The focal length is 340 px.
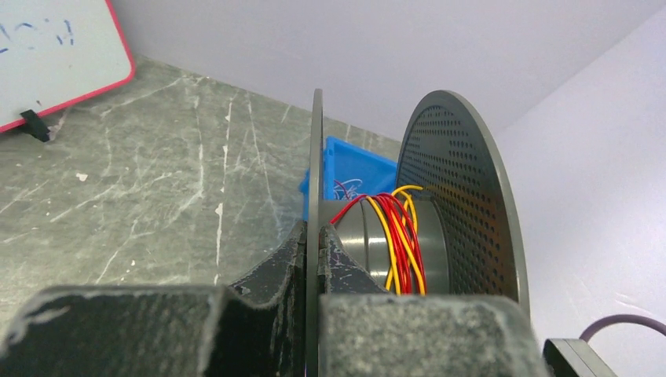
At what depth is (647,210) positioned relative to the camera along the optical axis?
1.924 ft

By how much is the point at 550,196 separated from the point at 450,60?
370mm

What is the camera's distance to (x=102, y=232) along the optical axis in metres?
0.413

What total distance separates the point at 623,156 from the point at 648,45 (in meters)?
0.215

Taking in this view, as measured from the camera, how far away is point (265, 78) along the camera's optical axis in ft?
2.199

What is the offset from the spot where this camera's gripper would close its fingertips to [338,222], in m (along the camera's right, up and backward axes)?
(0.009, 0.002, -0.014)

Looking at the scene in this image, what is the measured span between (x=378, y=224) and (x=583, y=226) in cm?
69.8

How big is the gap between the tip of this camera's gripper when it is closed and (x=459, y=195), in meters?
0.062

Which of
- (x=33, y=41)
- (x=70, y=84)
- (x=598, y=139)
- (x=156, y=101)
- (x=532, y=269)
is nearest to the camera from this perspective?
(x=33, y=41)

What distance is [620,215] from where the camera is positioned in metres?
0.618

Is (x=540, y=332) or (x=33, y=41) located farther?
(x=540, y=332)

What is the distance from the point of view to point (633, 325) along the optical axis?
57.4cm

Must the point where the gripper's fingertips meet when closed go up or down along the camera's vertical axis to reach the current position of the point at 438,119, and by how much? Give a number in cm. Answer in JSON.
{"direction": "up", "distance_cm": 5.2}

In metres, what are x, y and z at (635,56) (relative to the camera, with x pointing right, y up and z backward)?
(0.585, 0.258, -0.646)

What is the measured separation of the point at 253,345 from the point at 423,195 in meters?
0.145

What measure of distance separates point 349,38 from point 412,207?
532mm

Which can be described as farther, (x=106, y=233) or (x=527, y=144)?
(x=527, y=144)

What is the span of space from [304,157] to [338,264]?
1.877ft

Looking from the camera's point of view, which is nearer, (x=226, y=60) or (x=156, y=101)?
(x=156, y=101)

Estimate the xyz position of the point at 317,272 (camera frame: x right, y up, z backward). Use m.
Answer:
(-0.004, -0.023, -0.093)

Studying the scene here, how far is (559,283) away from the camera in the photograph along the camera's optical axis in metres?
0.686

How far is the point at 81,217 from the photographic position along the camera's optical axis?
410mm

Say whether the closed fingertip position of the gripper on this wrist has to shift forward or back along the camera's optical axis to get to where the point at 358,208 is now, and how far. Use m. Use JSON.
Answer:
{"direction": "forward", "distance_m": 0.020}

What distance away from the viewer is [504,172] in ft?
0.379

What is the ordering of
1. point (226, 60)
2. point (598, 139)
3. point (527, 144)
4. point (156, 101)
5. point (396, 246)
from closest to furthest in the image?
point (396, 246), point (156, 101), point (226, 60), point (598, 139), point (527, 144)

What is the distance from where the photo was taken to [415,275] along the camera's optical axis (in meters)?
0.151

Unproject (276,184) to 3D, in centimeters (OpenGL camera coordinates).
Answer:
(-9.6, 1.0, -59.0)
